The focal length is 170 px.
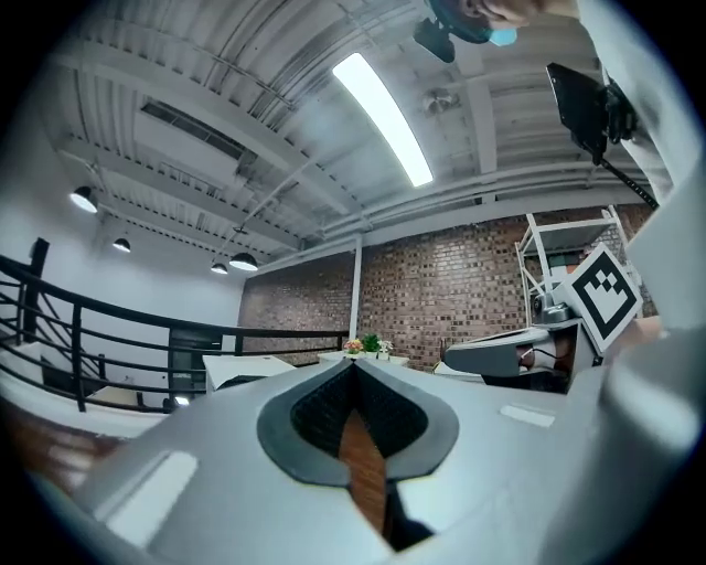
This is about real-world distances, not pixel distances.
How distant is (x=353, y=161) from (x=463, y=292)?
2048 mm

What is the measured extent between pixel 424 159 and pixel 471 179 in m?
0.734

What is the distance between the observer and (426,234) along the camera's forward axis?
216.2 cm

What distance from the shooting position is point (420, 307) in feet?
6.516

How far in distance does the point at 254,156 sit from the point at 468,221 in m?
2.843

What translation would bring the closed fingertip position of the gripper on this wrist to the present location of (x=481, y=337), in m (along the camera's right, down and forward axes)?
(1.374, 0.571, 1.368)

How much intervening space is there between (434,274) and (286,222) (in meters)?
2.933

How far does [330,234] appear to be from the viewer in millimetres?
2870

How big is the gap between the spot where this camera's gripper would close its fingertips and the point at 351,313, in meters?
2.567

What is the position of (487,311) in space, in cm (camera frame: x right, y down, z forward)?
(145.7, 35.5, 150.8)

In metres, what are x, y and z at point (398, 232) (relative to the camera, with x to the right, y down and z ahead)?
(0.699, -0.715, 2.437)

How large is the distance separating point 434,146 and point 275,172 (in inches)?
80.23

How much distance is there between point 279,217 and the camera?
3088 mm

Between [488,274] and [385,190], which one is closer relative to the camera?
[488,274]

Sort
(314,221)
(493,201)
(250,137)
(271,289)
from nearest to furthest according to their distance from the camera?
1. (250,137)
2. (493,201)
3. (314,221)
4. (271,289)

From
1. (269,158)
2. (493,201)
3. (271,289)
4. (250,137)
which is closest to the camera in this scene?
(250,137)

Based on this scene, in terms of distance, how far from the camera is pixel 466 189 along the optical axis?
156.1 cm

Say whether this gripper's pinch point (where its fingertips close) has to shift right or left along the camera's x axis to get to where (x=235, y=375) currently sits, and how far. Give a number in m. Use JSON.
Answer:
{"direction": "left", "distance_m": 0.676}

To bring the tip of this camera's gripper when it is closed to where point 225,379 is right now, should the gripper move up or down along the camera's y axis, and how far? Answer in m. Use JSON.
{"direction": "down", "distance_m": 0.479}

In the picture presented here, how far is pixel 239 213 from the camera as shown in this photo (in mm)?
2717

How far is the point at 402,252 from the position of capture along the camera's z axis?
2.331 metres

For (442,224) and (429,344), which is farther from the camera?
(442,224)

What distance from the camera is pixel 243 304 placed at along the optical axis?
5555 mm

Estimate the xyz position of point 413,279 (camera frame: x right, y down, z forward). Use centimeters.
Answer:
(80.0, 0.7, 213.7)

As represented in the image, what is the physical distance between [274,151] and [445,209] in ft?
7.275

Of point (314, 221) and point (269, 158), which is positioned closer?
point (269, 158)

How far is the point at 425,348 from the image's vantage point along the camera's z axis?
5.980 ft
